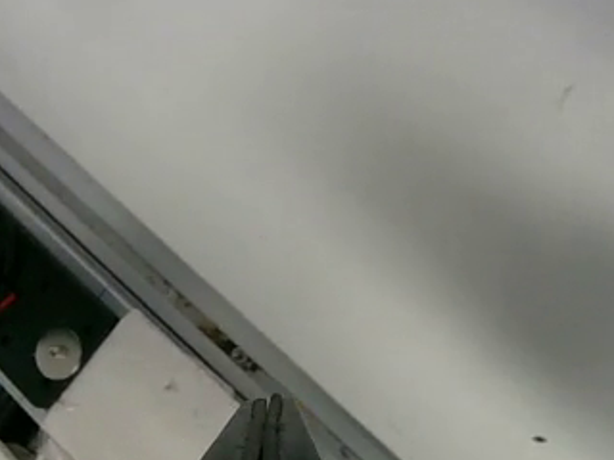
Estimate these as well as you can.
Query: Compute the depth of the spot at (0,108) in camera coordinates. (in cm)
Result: 48.9
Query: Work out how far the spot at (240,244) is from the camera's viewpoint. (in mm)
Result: 417
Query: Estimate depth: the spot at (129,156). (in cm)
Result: 45.2
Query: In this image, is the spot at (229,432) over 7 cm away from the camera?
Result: yes
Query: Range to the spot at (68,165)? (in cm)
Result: 46.3
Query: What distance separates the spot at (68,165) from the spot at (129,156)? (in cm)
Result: 4.2
